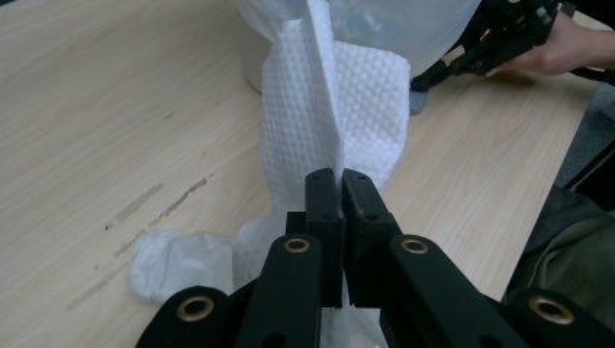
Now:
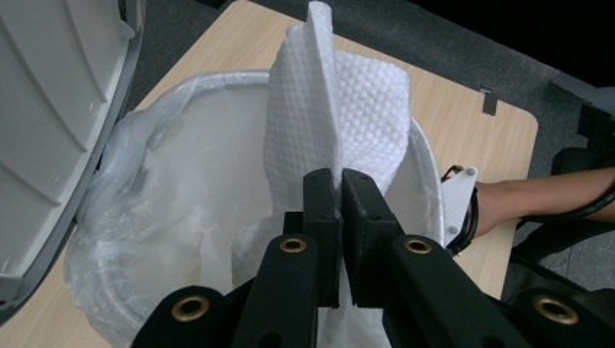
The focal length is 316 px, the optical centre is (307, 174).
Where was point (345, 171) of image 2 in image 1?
moved
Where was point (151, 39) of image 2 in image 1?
out of view
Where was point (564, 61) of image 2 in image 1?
out of view
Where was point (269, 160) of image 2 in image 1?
moved
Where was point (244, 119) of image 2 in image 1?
out of view
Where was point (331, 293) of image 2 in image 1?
on the gripper
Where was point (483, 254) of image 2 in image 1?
[546, 121]
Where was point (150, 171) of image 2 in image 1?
out of view
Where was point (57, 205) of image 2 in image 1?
out of view
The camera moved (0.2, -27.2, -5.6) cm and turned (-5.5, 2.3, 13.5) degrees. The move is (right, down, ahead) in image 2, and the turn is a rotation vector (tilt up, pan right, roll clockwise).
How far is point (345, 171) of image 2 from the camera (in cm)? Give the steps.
In image 1: it moved, so can't triangulate
Depth by eye ~ 11.0 cm
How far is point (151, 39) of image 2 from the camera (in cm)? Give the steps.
In image 1: out of view, so can't triangulate
Depth by eye ~ 138.6 cm
